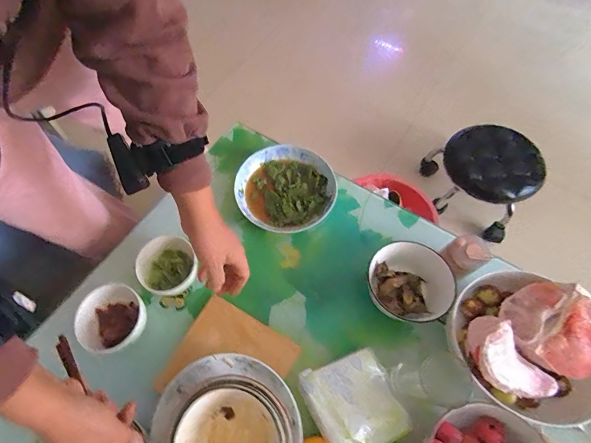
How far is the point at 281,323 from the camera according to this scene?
0.560m

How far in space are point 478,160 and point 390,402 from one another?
0.859 metres

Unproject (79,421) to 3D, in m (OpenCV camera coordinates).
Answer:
(-0.212, 0.197, 0.310)

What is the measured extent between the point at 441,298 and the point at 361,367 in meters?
0.174

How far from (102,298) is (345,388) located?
0.410 metres

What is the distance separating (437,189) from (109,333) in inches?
45.40

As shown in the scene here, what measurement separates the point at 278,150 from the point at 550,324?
1.684 ft

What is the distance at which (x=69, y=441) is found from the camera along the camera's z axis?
30.4cm

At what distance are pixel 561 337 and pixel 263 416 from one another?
0.403 metres

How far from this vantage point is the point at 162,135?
345mm

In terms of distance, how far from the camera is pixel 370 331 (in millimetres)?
561

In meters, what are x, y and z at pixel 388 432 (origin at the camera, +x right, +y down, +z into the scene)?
(0.122, 0.283, 0.468)

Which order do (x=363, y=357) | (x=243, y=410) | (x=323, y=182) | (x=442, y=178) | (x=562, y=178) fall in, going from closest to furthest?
(x=243, y=410), (x=363, y=357), (x=323, y=182), (x=442, y=178), (x=562, y=178)

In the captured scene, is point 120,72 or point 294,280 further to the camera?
point 294,280

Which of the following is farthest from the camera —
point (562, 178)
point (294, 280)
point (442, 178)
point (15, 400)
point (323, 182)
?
point (562, 178)

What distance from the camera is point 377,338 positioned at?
0.556 meters

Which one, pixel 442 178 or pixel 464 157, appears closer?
pixel 464 157

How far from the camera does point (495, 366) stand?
1.528 ft

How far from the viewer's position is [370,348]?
543 mm

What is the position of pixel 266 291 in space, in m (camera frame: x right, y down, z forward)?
(-0.053, 0.123, 0.586)

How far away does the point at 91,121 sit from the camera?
562mm

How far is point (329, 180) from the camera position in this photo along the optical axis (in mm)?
658
